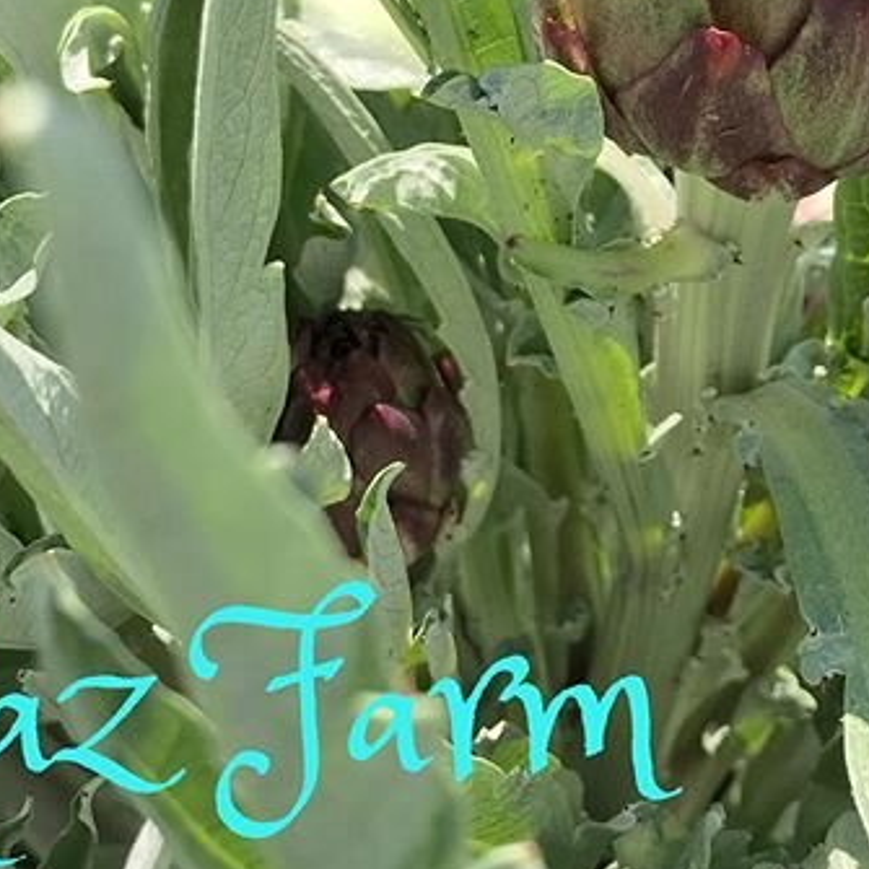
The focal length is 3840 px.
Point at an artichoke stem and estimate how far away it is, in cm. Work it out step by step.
Position in the image: (696, 444)
Edge pixels: (665, 766), (743, 201)
Span in the image = √((743 - 665)² + (766 - 201)²) = 570 px
Actual span ≈ 11.1 cm
Depth = focal length · actual span / span in the image = 3840 · 11.1 / 570 = 74.8 cm
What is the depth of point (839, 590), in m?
0.671
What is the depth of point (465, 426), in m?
0.734
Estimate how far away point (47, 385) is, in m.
0.608
